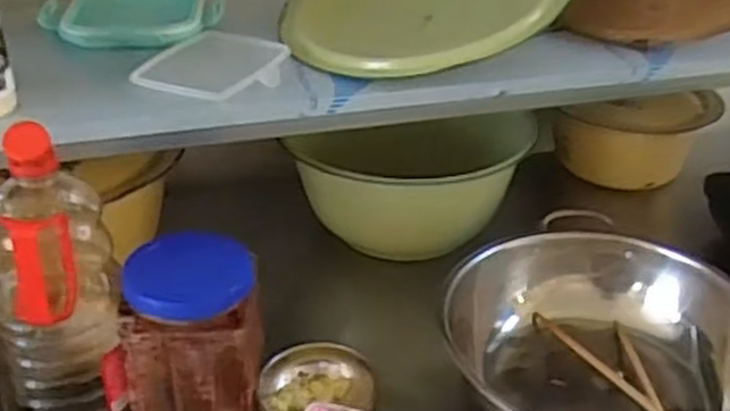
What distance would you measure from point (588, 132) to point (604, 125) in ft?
0.076

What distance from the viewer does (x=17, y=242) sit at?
25.12 inches

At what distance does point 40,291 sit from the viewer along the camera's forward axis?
2.210 ft

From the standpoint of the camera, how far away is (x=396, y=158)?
0.959 m

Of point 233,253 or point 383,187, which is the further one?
point 383,187

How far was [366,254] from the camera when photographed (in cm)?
102.4

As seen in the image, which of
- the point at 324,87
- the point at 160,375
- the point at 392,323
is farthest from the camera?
the point at 392,323

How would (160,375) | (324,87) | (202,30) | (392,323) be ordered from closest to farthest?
(160,375) → (324,87) → (202,30) → (392,323)

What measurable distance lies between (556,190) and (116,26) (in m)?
0.619

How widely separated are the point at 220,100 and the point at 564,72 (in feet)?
1.132

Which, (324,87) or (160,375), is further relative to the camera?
(324,87)

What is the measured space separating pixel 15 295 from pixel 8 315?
17 mm

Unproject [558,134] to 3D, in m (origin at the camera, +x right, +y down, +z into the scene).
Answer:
(0.266, -0.098, 1.155)

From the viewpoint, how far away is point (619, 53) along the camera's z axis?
2.861ft

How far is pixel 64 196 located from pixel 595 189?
731mm

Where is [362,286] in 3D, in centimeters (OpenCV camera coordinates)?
(-0.2, 10.0, 104.7)

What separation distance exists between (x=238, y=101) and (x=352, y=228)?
0.293 meters

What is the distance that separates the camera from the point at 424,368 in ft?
3.026

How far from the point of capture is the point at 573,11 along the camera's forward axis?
34.81 inches

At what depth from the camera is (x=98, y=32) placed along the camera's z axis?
2.833ft

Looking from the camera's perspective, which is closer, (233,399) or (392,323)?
(233,399)

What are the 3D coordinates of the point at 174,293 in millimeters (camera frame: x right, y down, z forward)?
(-154, 71, 699)

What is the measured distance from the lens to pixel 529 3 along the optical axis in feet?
2.837
